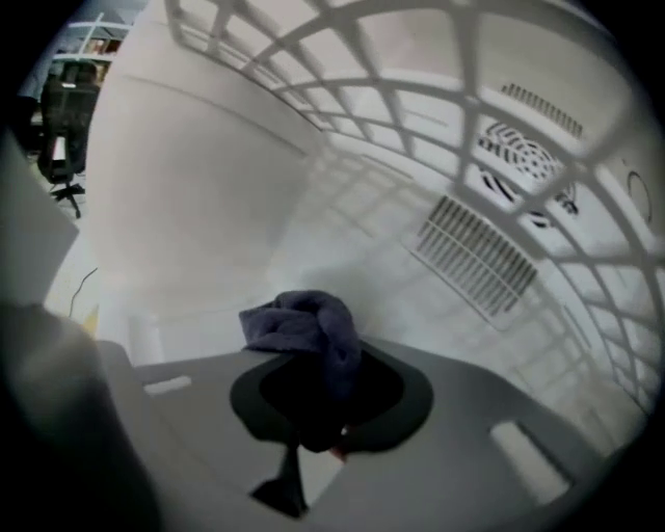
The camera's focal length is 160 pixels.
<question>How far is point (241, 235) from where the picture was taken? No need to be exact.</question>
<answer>Maybe 6 in.</answer>
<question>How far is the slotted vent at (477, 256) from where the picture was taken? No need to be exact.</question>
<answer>Maybe 3 in.</answer>
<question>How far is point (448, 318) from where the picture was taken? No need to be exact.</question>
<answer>Maybe 4 in.</answer>
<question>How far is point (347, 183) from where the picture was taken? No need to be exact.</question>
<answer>Maybe 5 in.</answer>
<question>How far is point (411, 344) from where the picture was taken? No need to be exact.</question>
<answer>Maybe 4 in.</answer>
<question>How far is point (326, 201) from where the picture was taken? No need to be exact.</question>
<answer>Maybe 6 in.</answer>
